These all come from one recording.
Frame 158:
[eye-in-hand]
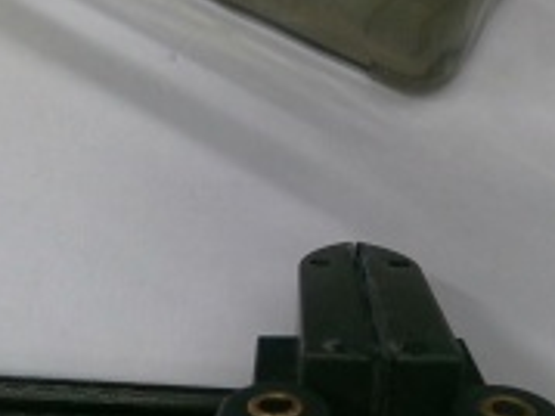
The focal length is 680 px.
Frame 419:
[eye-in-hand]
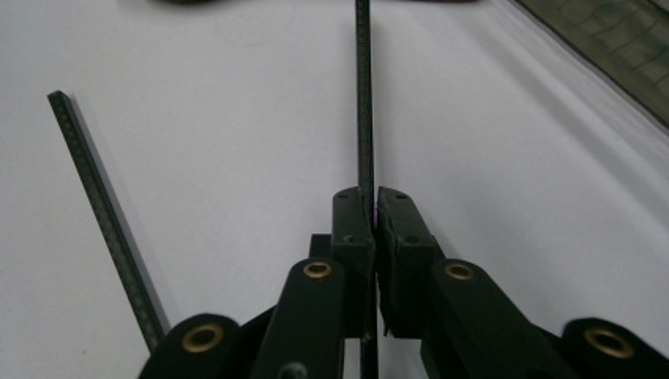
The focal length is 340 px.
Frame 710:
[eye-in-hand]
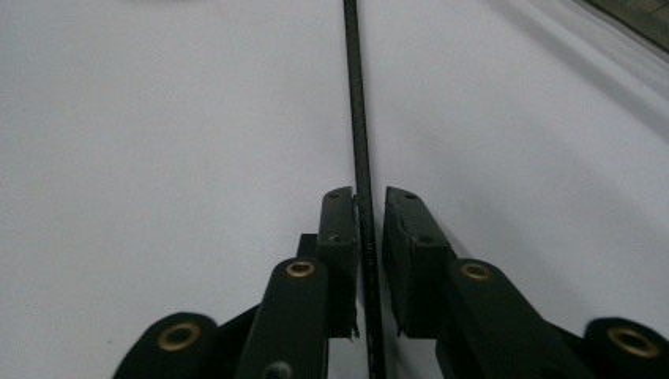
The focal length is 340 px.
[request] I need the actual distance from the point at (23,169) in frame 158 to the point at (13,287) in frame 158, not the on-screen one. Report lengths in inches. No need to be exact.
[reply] 1
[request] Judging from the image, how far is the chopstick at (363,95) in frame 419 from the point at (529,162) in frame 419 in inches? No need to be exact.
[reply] 3
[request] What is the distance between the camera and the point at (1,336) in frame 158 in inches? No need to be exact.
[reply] 4
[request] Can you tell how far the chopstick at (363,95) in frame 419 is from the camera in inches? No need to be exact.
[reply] 5
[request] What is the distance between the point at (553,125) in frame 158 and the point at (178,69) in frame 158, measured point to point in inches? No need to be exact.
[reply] 3
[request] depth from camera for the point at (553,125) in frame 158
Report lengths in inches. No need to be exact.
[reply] 5
